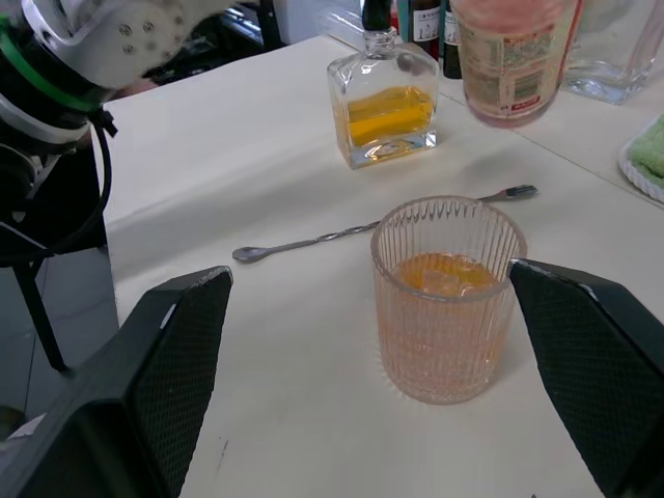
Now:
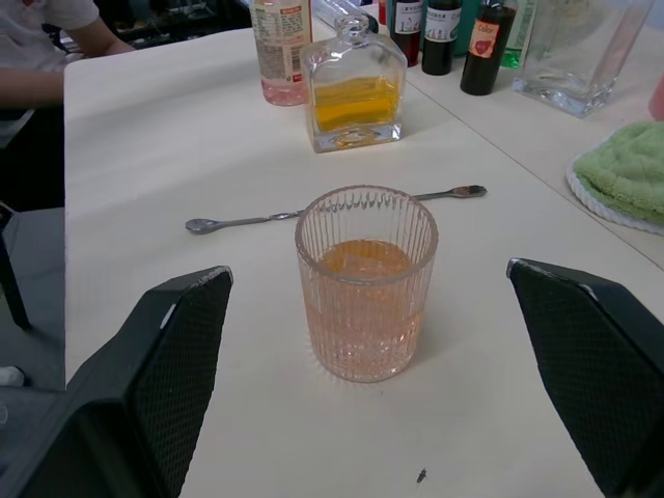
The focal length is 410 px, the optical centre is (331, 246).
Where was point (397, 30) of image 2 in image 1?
[416, 38]
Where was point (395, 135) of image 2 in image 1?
[430, 143]
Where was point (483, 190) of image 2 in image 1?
[533, 189]
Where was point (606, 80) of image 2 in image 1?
[642, 64]
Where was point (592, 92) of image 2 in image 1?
[630, 78]
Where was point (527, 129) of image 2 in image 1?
[565, 122]
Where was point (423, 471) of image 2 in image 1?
[533, 496]
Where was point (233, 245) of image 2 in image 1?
[285, 271]
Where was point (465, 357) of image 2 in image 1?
hidden
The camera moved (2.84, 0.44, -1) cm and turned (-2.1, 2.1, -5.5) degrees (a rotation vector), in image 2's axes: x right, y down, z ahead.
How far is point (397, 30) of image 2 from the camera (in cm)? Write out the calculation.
In image 1: (416, 38)
Lens distortion: small
Corrected for the turn = (416, 38) rotated by (2.1, -2.1, 5.5) degrees = (422, 29)
Parallax in x = 422 - 397 = 25 px
Pixels from centre = 422 - 331 = 91 px
Depth = (focal length * move right - pixels from centre * move ahead) / parallax = (410 * 2.84 - 91 * (-1)) / 25 = (1164.4 - (-91)) / 25 = 1255.4 / 25 = 50.2 cm
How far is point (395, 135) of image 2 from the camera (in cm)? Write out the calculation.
In image 1: (430, 143)
Lens distortion: small
Corrected for the turn = (430, 143) rotated by (2.1, -2.1, 5.5) degrees = (425, 137)
Parallax in x = 425 - 395 = 30 px
Pixels from centre = 425 - 331 = 94 px
Depth = (focal length * move right - pixels from centre * move ahead) / parallax = (410 * 2.84 - 94 * (-1)) / 30 = (1164.4 - (-94)) / 30 = 1258.4 / 30 = 41.9 cm
